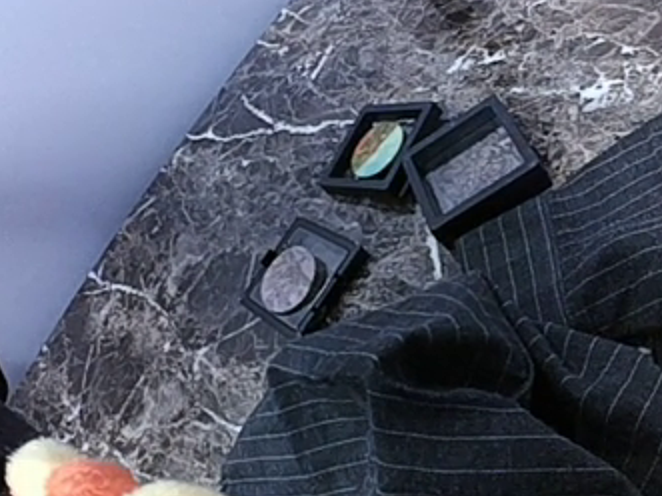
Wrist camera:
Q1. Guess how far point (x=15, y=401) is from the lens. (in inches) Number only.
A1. 23.5

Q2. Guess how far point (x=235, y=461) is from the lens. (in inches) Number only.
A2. 14.4

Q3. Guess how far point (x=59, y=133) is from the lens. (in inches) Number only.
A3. 23.5

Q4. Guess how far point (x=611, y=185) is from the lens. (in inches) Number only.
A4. 12.5

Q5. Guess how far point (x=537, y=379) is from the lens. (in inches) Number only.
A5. 10.1

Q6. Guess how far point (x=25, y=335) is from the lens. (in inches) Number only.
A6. 24.4

